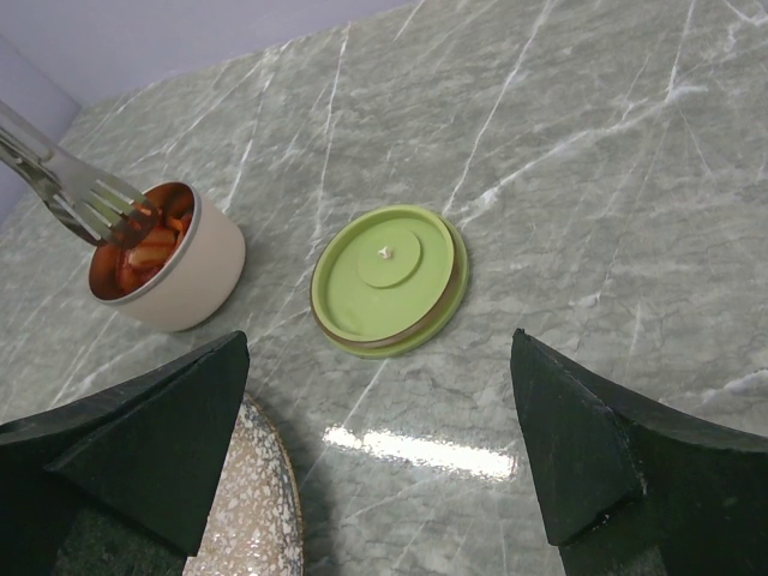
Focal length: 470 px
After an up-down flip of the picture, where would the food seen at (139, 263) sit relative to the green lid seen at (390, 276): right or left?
left
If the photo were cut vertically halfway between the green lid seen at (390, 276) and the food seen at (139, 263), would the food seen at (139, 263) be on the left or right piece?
left
